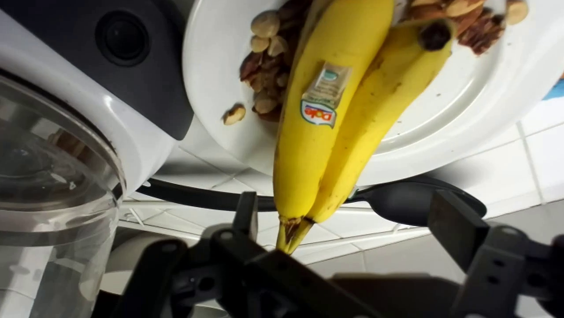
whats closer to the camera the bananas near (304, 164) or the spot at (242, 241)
spot at (242, 241)

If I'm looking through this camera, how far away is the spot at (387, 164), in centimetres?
25.8

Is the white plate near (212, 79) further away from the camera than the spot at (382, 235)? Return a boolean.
False

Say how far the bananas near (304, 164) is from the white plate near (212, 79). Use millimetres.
70

